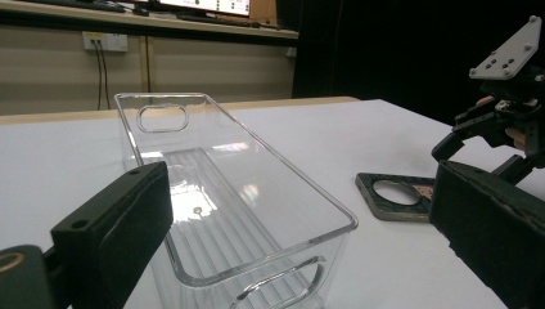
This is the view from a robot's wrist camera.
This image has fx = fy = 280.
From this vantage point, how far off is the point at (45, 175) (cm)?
Maybe 27.4 centimeters.
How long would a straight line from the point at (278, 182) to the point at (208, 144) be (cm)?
Straight line: 15.7 centimeters.
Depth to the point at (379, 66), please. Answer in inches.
Estimated at 61.0 inches.
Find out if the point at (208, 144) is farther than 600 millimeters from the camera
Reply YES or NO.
NO.
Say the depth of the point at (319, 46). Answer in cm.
It's 156.2 centimeters away.
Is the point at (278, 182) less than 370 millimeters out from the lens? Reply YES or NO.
YES.
